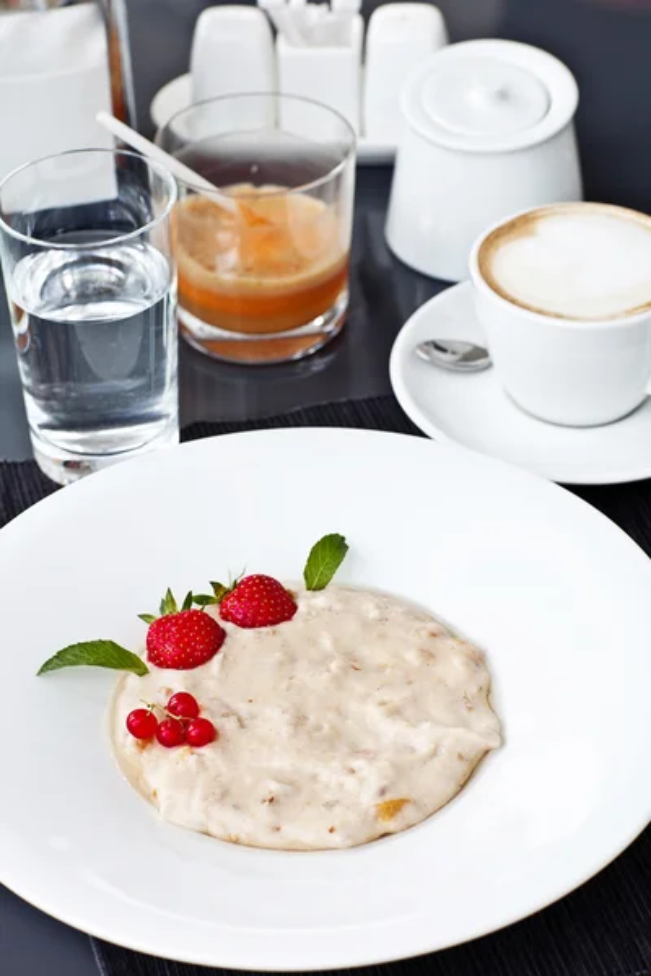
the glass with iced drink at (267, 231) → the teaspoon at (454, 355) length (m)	0.093
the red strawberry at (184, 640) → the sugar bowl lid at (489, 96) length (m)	0.307
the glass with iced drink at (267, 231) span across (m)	0.073
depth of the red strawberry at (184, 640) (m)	0.777
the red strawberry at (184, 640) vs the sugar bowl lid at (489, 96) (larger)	sugar bowl lid
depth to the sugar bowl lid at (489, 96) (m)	0.959
